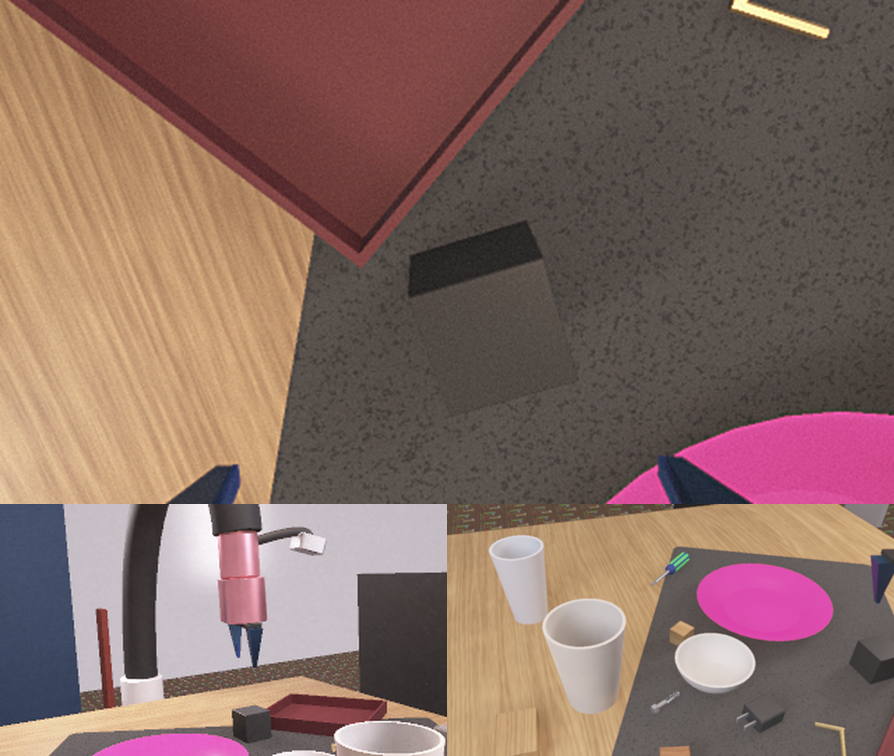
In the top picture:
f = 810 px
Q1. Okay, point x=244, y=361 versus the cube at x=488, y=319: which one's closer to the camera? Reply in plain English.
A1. Between point x=244, y=361 and the cube at x=488, y=319, the one that comes first in depth is the cube at x=488, y=319.

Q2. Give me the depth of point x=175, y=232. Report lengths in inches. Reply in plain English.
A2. The depth of point x=175, y=232 is 10.4 inches.

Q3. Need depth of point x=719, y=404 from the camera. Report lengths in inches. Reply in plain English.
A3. Point x=719, y=404 has a depth from the camera of 11.4 inches.

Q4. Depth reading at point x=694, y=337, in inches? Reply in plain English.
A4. In this image, the depth of point x=694, y=337 is roughly 11.1 inches.

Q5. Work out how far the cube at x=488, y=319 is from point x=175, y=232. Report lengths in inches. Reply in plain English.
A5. Going straight from the cube at x=488, y=319 to point x=175, y=232 covers 4.3 inches.

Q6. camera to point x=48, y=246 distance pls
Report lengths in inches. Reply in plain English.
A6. From the viewpoint of this photo, point x=48, y=246 is 10.4 inches away.

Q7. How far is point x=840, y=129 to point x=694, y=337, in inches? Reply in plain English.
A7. The vector from point x=840, y=129 to point x=694, y=337 has a length of 3.2 inches.

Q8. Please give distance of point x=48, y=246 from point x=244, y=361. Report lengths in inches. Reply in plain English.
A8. Point x=48, y=246 and point x=244, y=361 sit about 3.0 inches from each other.

